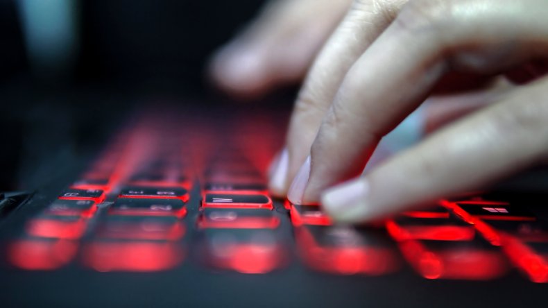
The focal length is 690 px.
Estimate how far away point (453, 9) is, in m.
0.143
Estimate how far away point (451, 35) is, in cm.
14.3
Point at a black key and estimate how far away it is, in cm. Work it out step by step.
Location: (237, 218)
Edge pixels: (198, 218), (279, 219)
Apparent size = sqrt((279 - 198)^2 + (219 - 218)^2) = 81 px
Real size: about 1.6 cm
Distance from the camera = focal length * real size / apparent size = 690 * 1.6 / 81 = 13.6 cm
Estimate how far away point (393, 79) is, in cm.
14.5
